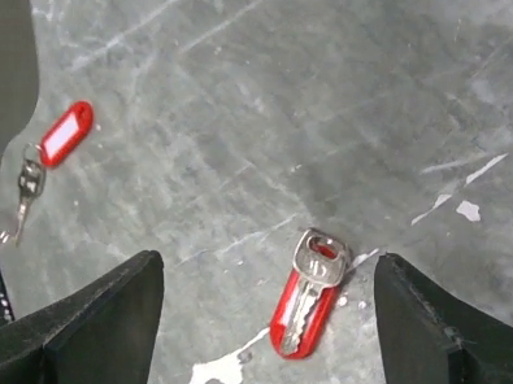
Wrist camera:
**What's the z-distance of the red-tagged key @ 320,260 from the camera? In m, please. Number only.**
0.225

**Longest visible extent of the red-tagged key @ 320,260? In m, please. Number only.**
0.052

